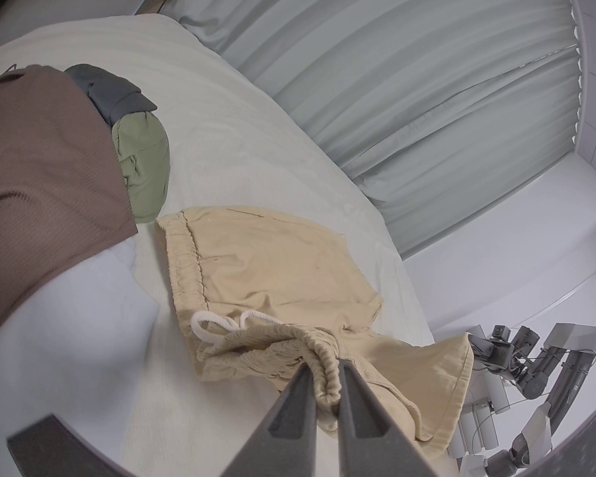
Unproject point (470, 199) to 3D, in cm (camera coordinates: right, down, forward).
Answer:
(163.2, -41.7, 149.6)

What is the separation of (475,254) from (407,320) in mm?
1737

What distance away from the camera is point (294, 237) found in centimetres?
35.1

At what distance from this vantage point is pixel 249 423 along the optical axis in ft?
0.452

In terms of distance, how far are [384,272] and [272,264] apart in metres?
0.616

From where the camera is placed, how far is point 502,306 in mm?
1472

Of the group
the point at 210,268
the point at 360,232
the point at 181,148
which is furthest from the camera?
the point at 360,232

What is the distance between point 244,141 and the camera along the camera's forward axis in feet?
1.442

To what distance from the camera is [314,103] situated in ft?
3.270

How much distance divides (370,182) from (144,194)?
1444 millimetres

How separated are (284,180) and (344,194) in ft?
1.644

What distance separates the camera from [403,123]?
1.076m

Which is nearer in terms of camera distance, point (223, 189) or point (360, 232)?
point (223, 189)

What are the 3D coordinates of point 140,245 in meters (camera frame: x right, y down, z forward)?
(-0.157, 0.004, 0.172)

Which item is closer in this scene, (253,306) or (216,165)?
(253,306)

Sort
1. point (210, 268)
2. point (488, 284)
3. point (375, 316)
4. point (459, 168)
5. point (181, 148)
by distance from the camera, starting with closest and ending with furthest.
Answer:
point (210, 268), point (181, 148), point (375, 316), point (459, 168), point (488, 284)

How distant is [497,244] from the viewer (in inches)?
57.63

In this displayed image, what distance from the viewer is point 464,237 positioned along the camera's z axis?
5.620 ft

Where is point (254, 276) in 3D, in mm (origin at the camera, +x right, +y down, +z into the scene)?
(-49, 42, 219)

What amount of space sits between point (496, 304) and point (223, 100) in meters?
2.877

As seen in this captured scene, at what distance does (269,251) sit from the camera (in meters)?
0.264

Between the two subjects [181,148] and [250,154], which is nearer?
[181,148]

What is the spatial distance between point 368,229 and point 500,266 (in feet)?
5.935
